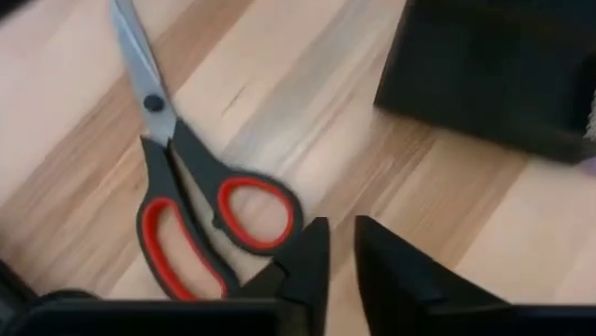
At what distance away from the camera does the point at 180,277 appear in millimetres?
181

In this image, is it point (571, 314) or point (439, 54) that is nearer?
point (571, 314)

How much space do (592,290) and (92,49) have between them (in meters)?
0.293

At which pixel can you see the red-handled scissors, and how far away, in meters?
[159,173], 0.185 meters

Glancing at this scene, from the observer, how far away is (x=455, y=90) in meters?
0.183

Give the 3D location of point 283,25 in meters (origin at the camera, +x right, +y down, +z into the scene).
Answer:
(-0.008, -0.080, 0.202)

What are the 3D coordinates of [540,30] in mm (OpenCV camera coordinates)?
(131, -75, 187)

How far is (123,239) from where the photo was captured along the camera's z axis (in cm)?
18.7

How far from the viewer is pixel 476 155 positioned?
180mm

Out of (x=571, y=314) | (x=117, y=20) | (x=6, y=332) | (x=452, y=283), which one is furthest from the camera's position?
(x=117, y=20)

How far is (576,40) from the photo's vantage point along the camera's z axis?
18.4 centimetres

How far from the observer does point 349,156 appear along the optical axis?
0.185 metres

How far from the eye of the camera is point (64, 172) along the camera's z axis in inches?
7.75

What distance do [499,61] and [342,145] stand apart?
96 millimetres

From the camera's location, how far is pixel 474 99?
18.1 cm

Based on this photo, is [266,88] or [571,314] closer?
[571,314]

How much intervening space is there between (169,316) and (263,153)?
15.6 cm
